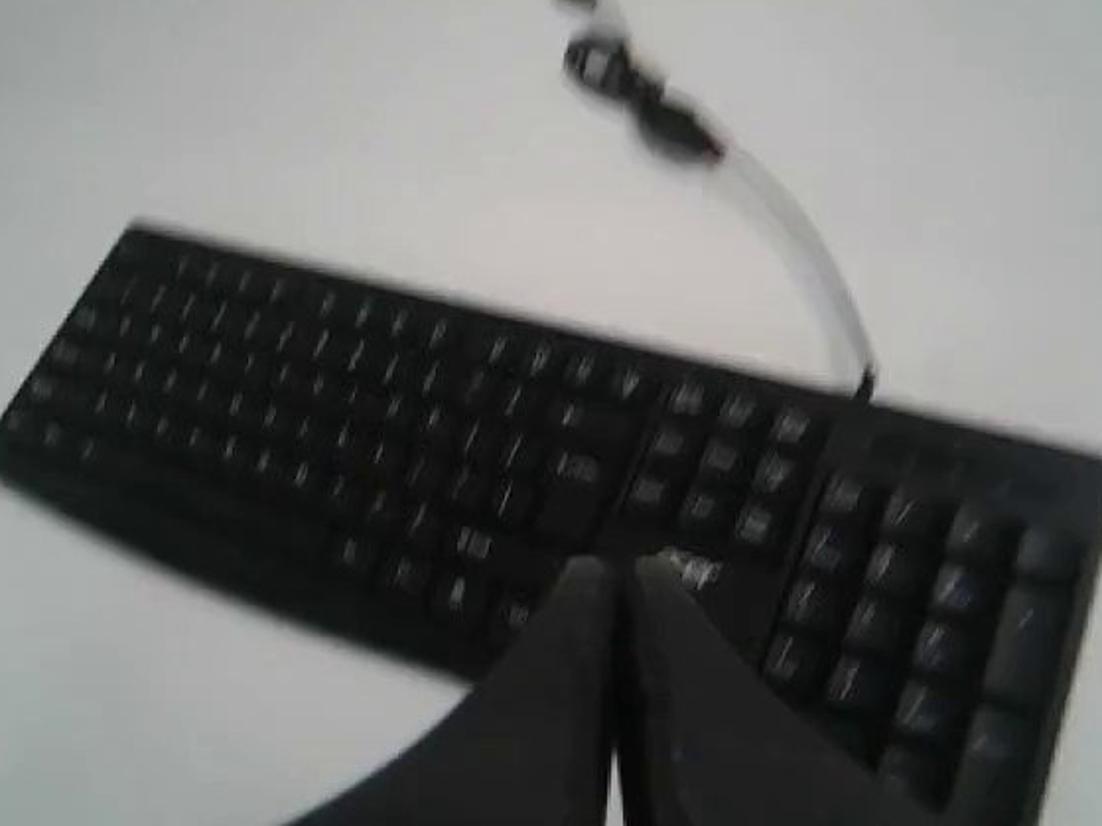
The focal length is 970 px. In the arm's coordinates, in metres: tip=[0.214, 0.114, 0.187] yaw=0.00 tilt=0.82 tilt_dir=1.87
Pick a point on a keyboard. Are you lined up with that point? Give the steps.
Keyboard: at (367, 458)
Spot straight below the gripper: (796, 778)
Offset right in the image ≈ -0.152 m
Offset up in the image ≈ 0.114 m
Image right, in the arm's axes = (cos(yaw), sin(yaw)) = (cos(0.00), sin(0.00)) = (1.000, 0.000)
Image up, in the arm's axes = (-sin(yaw), cos(yaw)) = (0.000, 1.000)
Move = offset right × image right + offset up × image up = -0.152 × (1.000, 0.000) + 0.114 × (0.000, 1.000) = (-0.152, 0.114) m
Goal = tip + move = (0.214, 0.114) + (-0.152, 0.114) = (0.062, 0.228) m
Length of the move = √((-0.152)² + 0.114²) = 0.190 m
Lined up (within 0.02 m)? 0.190 ≥ 0.02, so no
